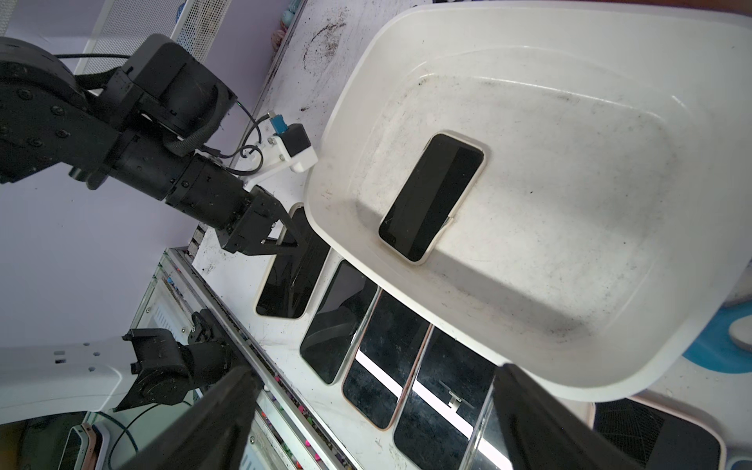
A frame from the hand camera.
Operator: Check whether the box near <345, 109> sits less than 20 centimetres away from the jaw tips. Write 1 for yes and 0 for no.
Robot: 0
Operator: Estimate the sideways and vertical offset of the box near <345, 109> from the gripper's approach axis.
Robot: left: 3.7 centimetres and up: 6.6 centimetres
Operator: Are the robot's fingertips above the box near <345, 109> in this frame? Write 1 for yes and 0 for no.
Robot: 0
